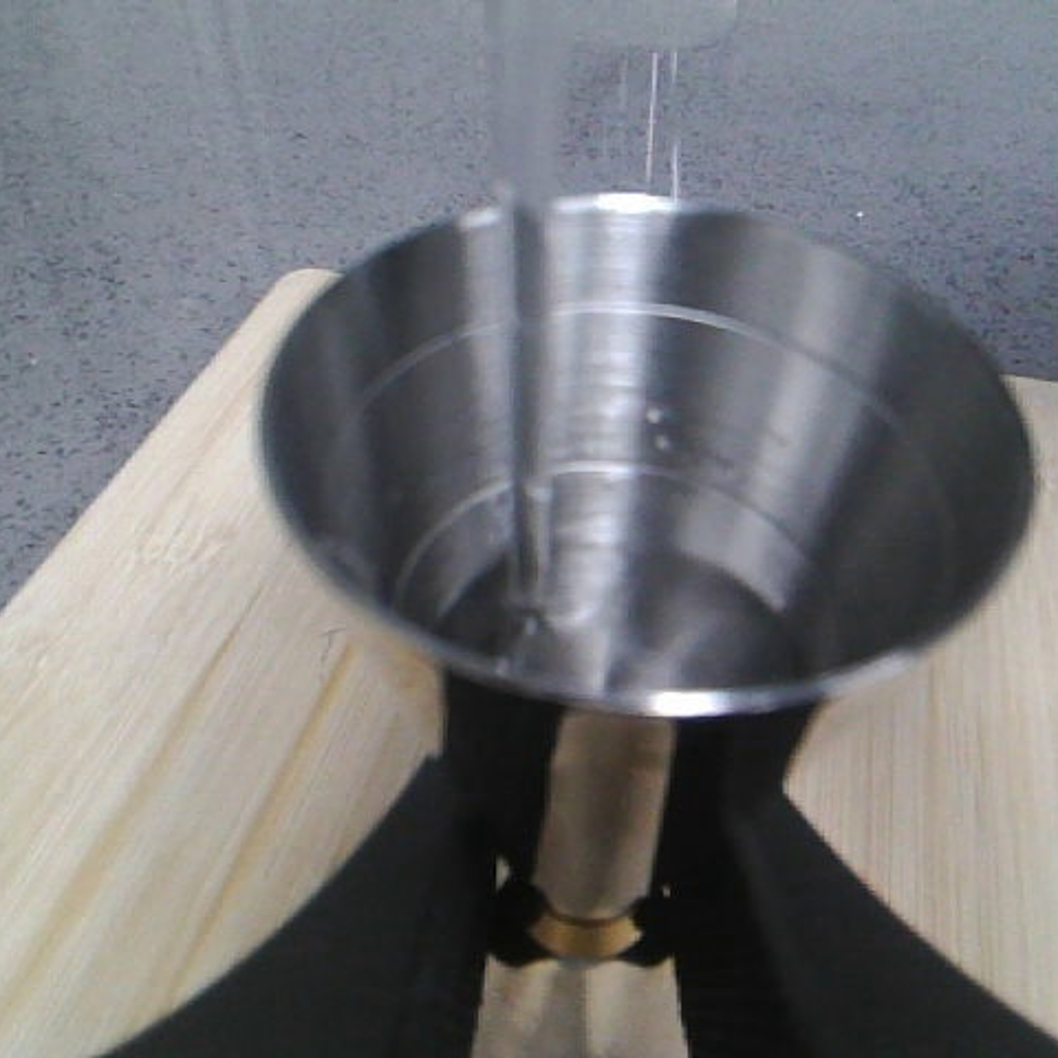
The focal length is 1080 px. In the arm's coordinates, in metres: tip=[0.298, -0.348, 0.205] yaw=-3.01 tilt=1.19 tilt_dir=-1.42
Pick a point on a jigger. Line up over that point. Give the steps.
Jigger: pixel (649, 452)
Going straight down, the gripper lands at: (590, 793)
Error right in the image ≈ 0.005 m
Error up in the image ≈ 0.007 m
Image right, in the arm's axes = (cos(yaw), sin(yaw)) = (cos(-3.01), sin(-3.01)) = (-0.991, -0.131)
Image up, in the arm's axes = (-sin(yaw), cos(yaw)) = (0.131, -0.991)
Move = error right × image right + error up × image up = 0.005 × (-0.991, -0.131) + 0.007 × (0.131, -0.991) = (-0.004, -0.008) m
Target = tip + move = (0.298, -0.348) + (-0.004, -0.008) = (0.294, -0.356) m
Length of the move = √((-0.004)² + (-0.008)²) = 0.009 m
Already lined up (within 0.02 m)? 0.009 < 0.02, so yes
